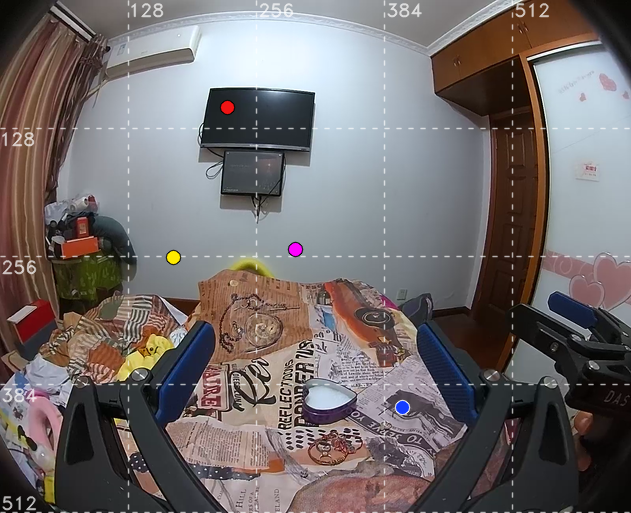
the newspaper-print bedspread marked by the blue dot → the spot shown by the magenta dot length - 1.4m
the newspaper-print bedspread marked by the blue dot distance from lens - 0.4m
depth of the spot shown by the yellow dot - 1.5m
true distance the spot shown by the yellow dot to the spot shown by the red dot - 1.1m
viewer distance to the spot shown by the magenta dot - 1.7m
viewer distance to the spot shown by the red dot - 1.3m
